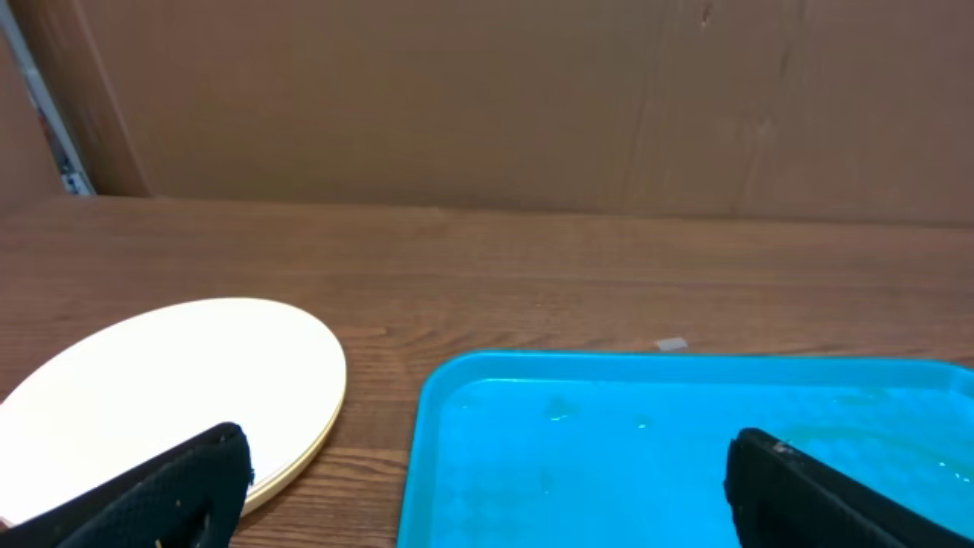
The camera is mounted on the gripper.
> remaining TCP advance to the small white scrap at <674, 343>? Measure in millimetres. Roughly is fine.
About 261 mm, forward only.
> How far to the left or right of where the gripper is pointing is the white plate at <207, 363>? Measure in millimetres. Roughly is fine.
202 mm to the left.
> Need to know: does aligning with the tray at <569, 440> require a leftward move of the jaws? True or false?
false
> Would you say the small white scrap at <674, 343> is left or right of the gripper?
Right, I think.
> Along the tool's pointing axis, how far past the tip is the white plate? Measure in millimetres. Roughly is fine.
Looks like 216 mm.
